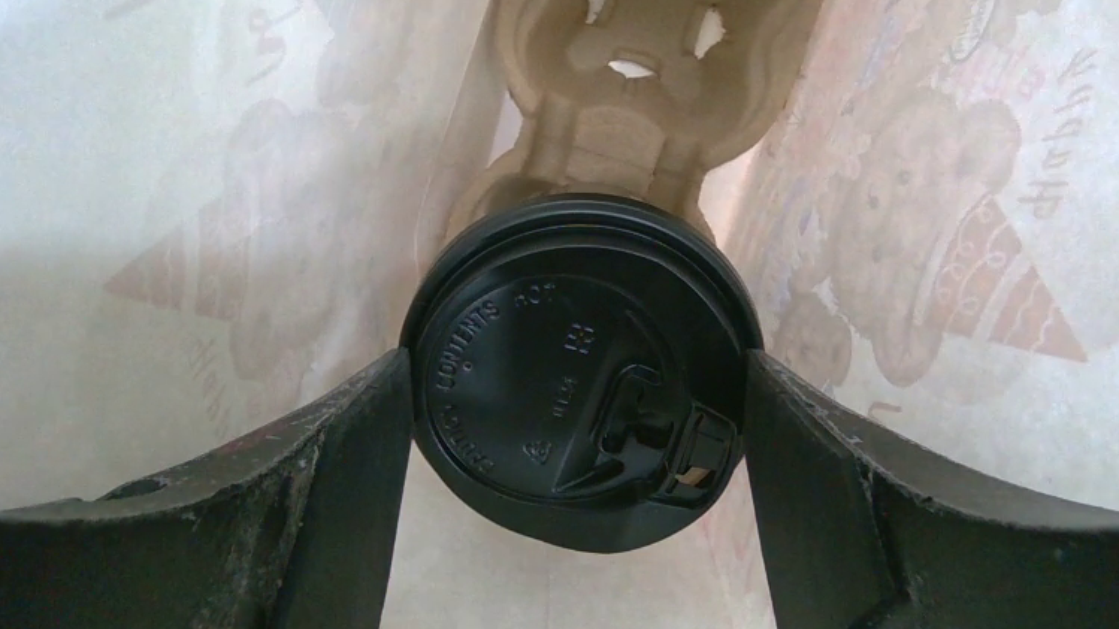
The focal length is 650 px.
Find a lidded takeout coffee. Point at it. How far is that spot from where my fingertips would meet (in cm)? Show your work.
Where the fingertips would meet: pixel (580, 365), depth ≈ 14.9 cm
Lidded takeout coffee: pixel (577, 362), depth ≈ 13.9 cm
Forward = object depth − fingertip depth = 13.9 − 14.9 = -1.0 cm
Right of the fingertips ≈ 0.0 cm
Down from the fingertips ≈ -0.2 cm
Straight-line distance = √(forward² + right² + down²) = √((-1.0)² + 0.0² + (-0.2)²) = 1.0 cm
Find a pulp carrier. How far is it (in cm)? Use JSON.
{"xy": [659, 50], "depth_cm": 19.5}
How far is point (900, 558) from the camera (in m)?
0.073
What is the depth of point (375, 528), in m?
0.114
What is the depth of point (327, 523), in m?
0.094
